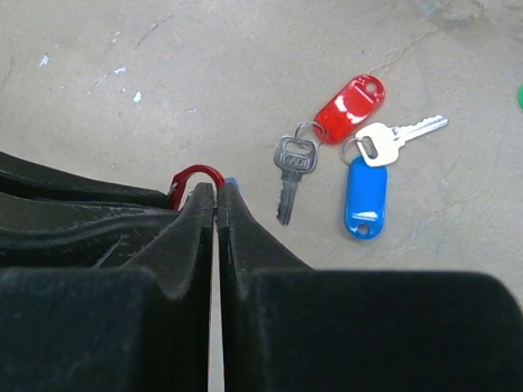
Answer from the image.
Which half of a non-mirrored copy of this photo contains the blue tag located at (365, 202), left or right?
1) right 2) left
1) right
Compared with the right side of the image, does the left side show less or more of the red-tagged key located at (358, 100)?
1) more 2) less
2) less
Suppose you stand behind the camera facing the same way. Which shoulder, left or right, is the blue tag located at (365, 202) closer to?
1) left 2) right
2) right
